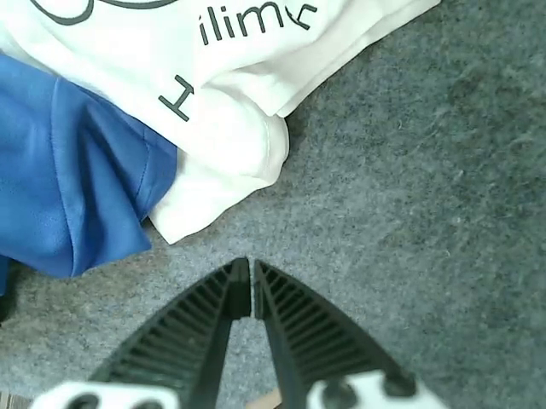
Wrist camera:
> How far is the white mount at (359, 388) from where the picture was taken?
About 7.5 centimetres
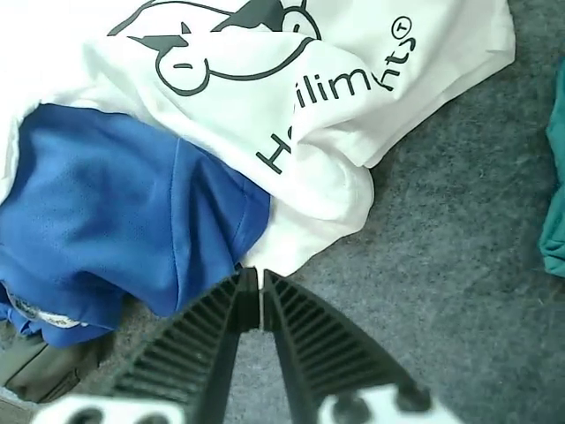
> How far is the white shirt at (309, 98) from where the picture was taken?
About 20.2 centimetres
